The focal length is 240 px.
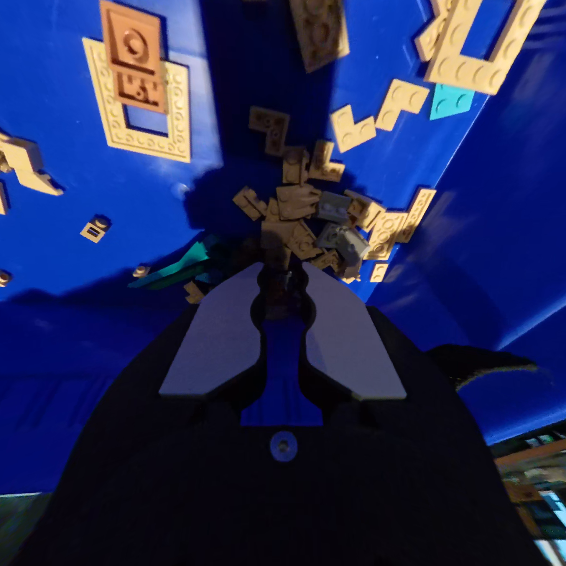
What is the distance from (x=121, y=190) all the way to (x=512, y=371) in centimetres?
18.7

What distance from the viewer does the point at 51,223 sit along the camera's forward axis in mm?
125

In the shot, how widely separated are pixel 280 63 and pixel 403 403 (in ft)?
0.393

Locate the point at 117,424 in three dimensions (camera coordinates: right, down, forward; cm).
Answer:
(-3.9, 3.4, 5.6)

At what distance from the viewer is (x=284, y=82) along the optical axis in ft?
0.300

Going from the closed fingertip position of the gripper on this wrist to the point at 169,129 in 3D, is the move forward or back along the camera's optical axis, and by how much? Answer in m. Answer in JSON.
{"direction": "back", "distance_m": 0.048}

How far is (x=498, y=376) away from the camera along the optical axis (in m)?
0.096

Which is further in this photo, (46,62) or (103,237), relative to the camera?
(103,237)

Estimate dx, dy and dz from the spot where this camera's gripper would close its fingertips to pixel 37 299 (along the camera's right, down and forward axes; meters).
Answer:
(-0.166, 0.021, 0.016)

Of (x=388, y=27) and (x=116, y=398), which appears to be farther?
(x=388, y=27)

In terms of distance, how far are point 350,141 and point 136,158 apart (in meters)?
0.095

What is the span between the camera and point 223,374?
6.8 cm

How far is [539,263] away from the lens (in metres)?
0.083

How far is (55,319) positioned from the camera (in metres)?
0.158

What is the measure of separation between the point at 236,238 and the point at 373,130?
0.279ft

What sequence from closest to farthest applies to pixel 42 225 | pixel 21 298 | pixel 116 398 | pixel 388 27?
pixel 116 398, pixel 388 27, pixel 42 225, pixel 21 298

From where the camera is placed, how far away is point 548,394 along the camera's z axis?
8.1 cm

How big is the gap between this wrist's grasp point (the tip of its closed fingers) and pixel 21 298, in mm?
176

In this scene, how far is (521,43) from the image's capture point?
8.4 centimetres

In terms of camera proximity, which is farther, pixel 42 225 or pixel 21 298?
pixel 21 298

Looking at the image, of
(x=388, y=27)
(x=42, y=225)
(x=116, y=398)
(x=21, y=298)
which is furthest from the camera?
(x=21, y=298)

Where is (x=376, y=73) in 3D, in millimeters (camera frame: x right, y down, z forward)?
(36, -81, 91)

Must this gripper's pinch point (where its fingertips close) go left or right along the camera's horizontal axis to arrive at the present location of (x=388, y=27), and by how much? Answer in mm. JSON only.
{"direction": "right", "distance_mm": 37}

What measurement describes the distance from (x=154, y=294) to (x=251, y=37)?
148 millimetres

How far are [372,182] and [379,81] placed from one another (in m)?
0.040

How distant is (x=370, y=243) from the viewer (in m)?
0.143

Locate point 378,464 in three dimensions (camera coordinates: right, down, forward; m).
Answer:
(0.019, 0.036, 0.047)
